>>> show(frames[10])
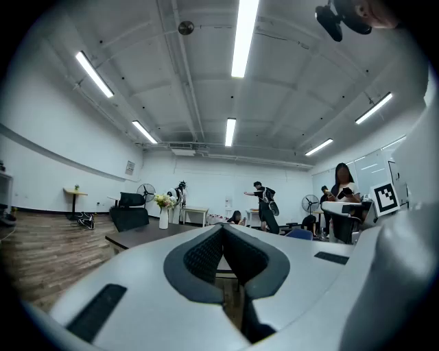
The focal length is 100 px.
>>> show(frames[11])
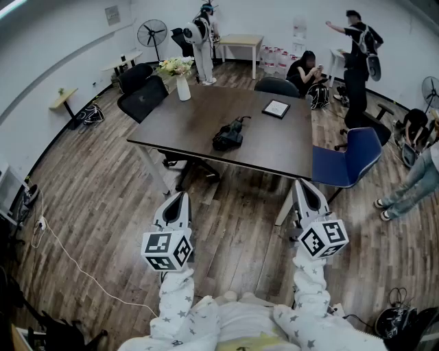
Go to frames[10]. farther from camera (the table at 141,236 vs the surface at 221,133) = surface at 221,133
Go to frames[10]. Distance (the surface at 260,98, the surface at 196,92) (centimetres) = 159
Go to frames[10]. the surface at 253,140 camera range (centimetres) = 406
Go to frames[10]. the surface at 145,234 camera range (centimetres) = 68
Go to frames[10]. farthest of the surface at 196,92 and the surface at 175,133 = surface at 175,133
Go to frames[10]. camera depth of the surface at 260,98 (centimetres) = 224
